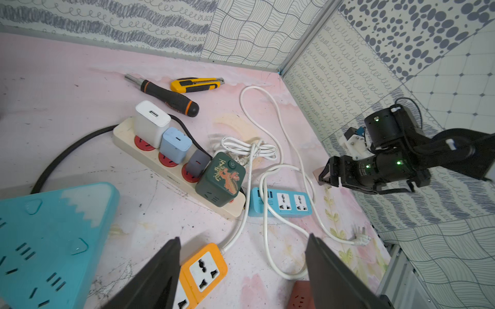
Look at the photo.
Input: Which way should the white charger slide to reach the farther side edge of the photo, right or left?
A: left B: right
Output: B: right
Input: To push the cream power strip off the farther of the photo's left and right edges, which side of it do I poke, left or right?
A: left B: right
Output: A: left
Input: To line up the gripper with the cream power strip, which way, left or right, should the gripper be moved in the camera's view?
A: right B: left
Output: B: left
